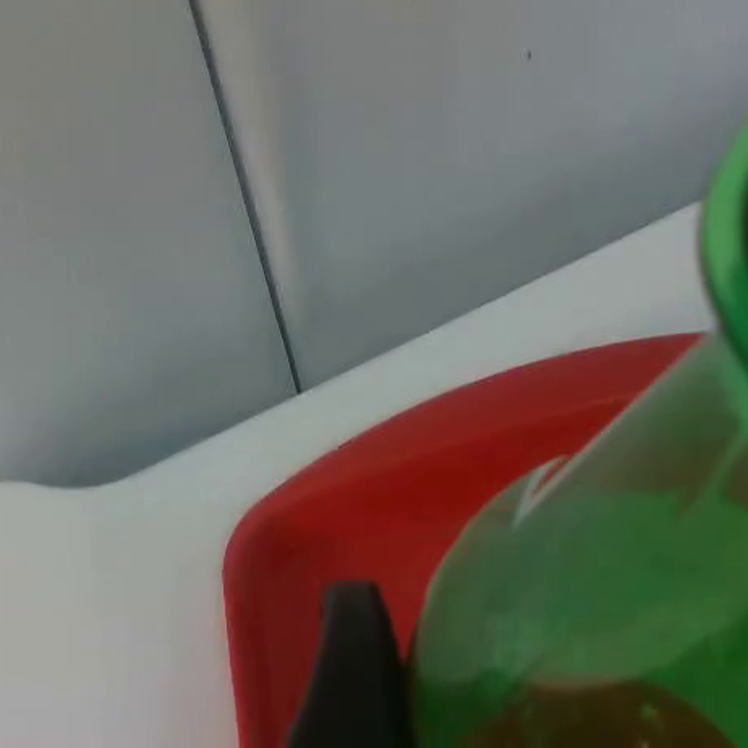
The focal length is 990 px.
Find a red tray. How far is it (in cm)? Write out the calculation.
Position in the image: (381, 505)
Edges: (230, 655), (628, 342)
Size in pixels = sqrt((628 - 230)^2 + (655 - 342)^2) = 506 px
Real size: about 16.7 cm
Distance = focal length * real size / size in pixels = 990 * 16.7 / 506 = 32.7 cm
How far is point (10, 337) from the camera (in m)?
0.335
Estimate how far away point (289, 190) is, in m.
0.344
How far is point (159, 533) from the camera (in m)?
0.347
